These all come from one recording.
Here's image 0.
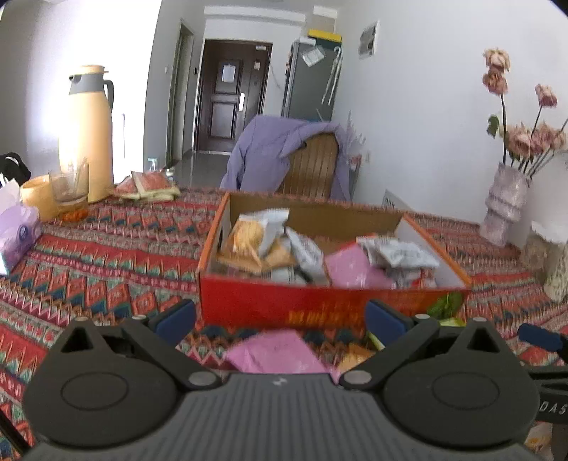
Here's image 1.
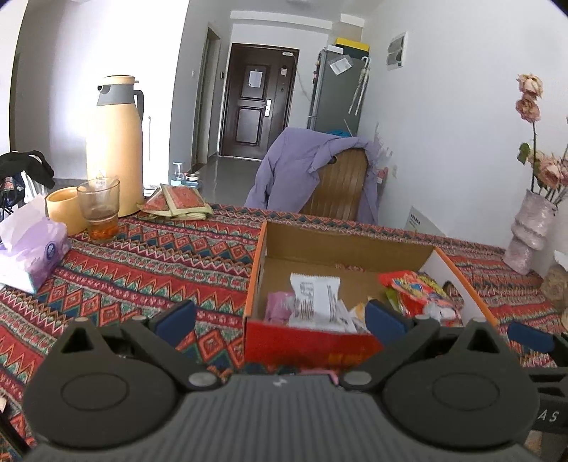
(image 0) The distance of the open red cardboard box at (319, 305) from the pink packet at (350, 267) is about 8 cm.
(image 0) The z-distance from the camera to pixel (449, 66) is 91 cm.
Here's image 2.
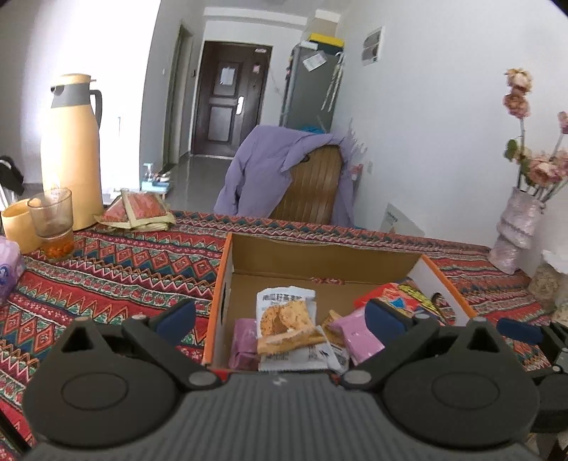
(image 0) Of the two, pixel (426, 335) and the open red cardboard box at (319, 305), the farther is the open red cardboard box at (319, 305).
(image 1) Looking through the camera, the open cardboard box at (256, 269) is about 30 cm away.
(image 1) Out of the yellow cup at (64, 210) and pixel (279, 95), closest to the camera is the yellow cup at (64, 210).
